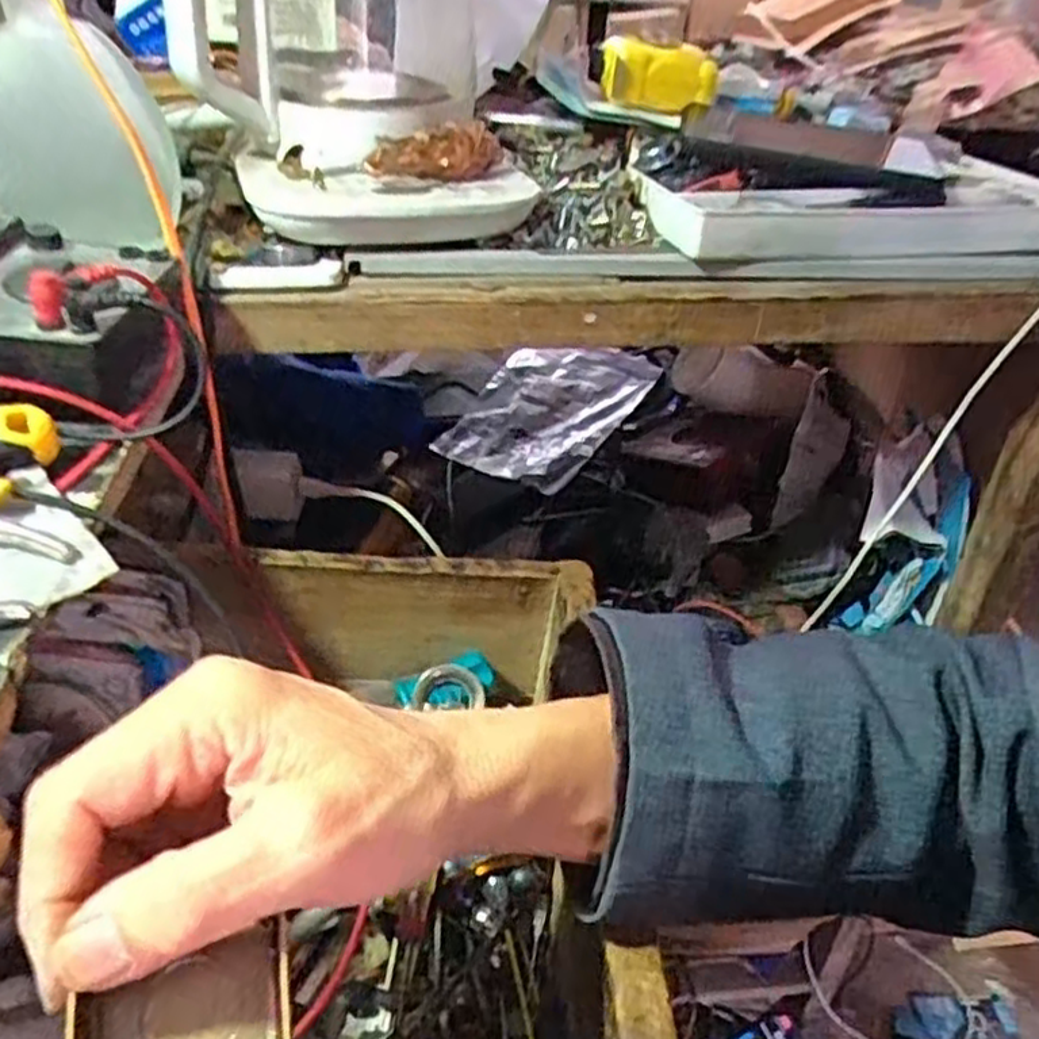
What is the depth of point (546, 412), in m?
0.870
